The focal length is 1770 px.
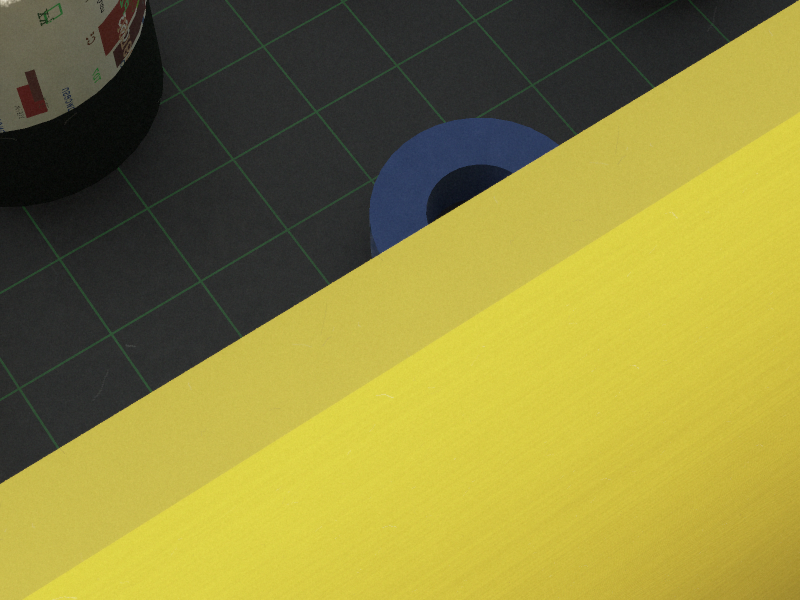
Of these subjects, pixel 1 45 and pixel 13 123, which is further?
pixel 13 123

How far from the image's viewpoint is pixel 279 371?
30.8 centimetres

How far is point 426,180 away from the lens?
513mm

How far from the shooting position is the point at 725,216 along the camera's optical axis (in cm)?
35.3

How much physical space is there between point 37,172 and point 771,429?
0.747 ft

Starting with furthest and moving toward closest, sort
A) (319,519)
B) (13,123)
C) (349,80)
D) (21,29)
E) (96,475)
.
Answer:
1. (349,80)
2. (13,123)
3. (21,29)
4. (319,519)
5. (96,475)

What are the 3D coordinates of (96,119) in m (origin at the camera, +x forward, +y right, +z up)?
(0.512, -0.088, 0.052)

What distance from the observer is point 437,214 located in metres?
0.529

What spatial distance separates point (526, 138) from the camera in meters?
0.519

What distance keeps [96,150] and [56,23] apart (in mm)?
63

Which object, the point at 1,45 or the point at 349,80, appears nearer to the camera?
the point at 1,45

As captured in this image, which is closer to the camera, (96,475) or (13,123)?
(96,475)

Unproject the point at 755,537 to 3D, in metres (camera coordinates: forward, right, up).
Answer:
(0.632, 0.127, -0.085)

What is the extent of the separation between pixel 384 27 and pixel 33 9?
0.138m

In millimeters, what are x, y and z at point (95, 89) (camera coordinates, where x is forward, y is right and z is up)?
(501, -86, 60)

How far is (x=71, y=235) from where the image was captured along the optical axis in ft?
1.729

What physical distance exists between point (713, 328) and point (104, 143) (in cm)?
20.5

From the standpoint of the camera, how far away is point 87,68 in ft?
1.611

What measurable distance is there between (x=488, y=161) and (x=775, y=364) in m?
0.106

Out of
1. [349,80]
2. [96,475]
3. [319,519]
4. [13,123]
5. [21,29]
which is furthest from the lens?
[349,80]

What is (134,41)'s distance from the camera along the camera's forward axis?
0.509m

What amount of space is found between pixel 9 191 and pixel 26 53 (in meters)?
0.066

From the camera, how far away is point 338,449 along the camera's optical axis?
32.3 cm
